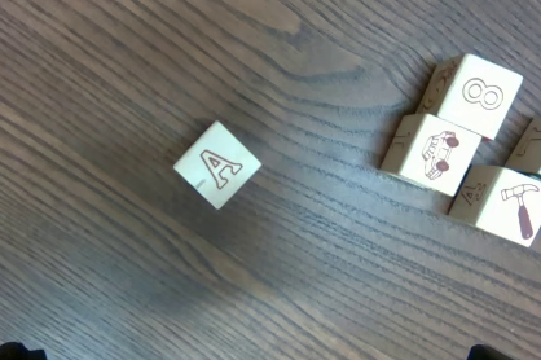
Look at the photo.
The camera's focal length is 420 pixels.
- To give the cream cube at (432, 149) more sideways clearance from the X-marked cube at (216, 166), which way should the cream cube at (432, 149) be slid in the image, right or left? Format: JSON
- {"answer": "right"}
- Which side of the X-marked cube at (216, 166), right or left in the camera view, faces away from the cream cube at (432, 149)? Format: JSON
- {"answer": "left"}
